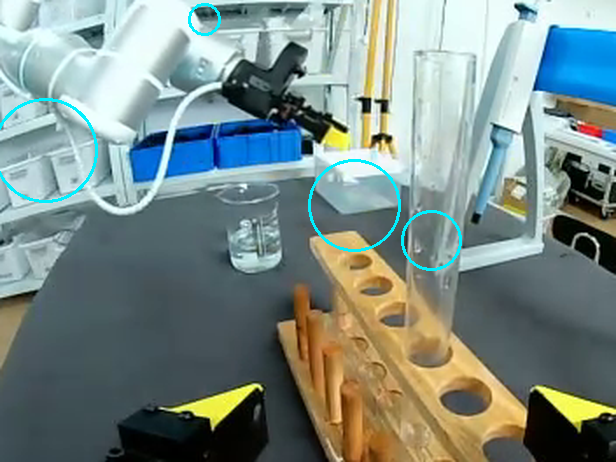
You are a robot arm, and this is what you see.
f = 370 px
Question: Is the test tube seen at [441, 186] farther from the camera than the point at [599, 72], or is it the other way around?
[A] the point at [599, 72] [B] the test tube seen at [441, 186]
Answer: A

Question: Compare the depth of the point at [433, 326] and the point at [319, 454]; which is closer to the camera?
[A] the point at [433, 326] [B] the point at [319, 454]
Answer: A

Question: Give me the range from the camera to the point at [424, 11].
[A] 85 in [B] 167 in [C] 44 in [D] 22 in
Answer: A

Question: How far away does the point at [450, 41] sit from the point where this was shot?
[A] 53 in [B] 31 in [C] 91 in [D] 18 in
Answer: C

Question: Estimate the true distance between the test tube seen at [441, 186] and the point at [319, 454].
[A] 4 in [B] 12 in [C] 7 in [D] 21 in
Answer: C

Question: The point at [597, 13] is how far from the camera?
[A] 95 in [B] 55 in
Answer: A

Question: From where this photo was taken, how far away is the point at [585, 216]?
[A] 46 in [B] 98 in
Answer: B

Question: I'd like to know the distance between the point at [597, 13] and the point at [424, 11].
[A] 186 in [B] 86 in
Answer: B

